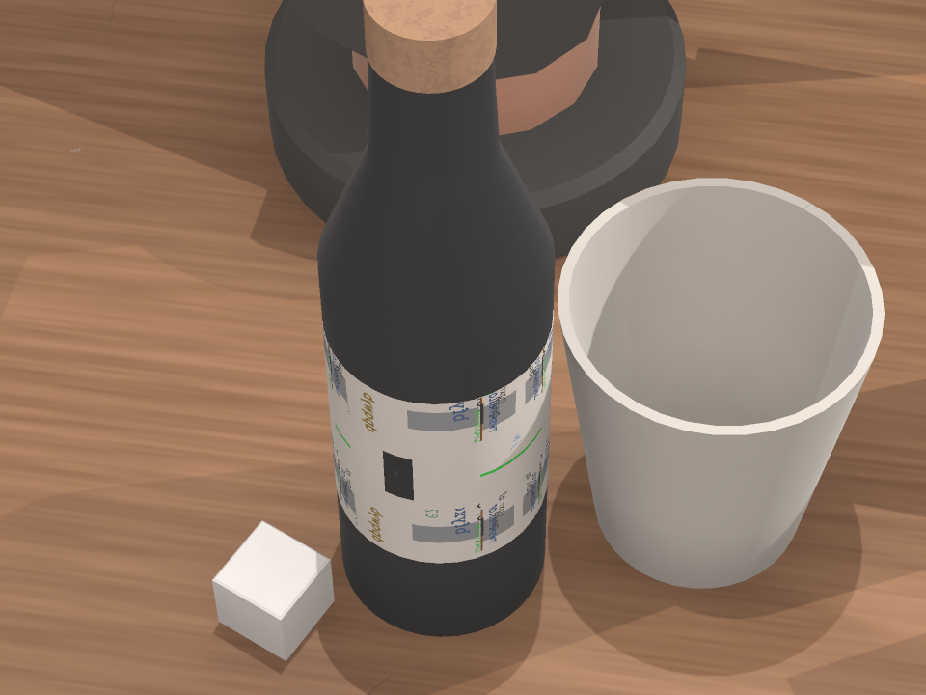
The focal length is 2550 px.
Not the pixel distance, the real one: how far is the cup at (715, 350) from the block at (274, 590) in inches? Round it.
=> 6 in.
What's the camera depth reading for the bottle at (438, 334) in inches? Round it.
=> 25 in.
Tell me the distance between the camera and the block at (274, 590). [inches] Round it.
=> 28 in.
